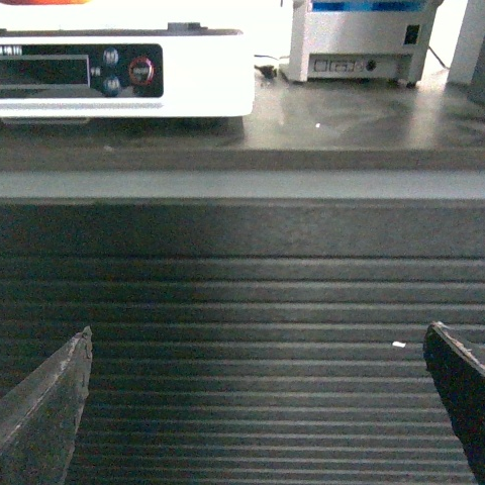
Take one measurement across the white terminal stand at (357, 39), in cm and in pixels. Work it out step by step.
True span ≈ 17.1 cm
Opposite edges: (292, 37), (429, 43)
Span in pixels = √((429 - 292)² + (43 - 37)²) = 137 px
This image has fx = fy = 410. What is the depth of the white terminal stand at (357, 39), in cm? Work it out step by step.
Depth = focal length · true span / span in pixels = 410 · 17.1 / 137 = 51.2 cm
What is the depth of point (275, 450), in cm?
42.9
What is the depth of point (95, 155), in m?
0.290
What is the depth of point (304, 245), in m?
0.321
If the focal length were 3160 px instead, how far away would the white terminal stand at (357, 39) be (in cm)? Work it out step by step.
Depth = focal length · true span / span in pixels = 3160 · 17.1 / 137 = 394.4 cm
